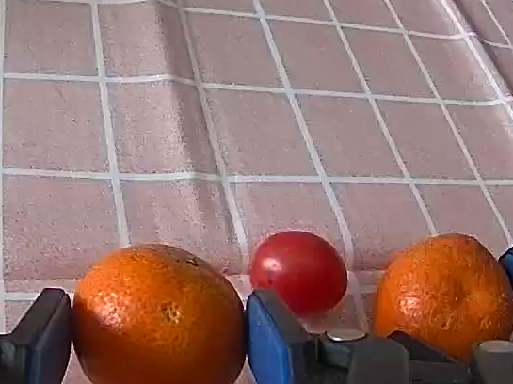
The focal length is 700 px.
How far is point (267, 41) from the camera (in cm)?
29.8
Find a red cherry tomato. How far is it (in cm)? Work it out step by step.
Pixel: (295, 264)
Edges: (258, 244), (342, 296)
Size in the image = √((342 - 258)² + (296 - 244)²) = 99 px
Actual size ≈ 3.0 cm
Depth = focal length · actual size / size in the image = 700 · 3.0 / 99 = 21.2 cm
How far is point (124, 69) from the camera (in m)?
0.27
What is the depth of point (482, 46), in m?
0.33
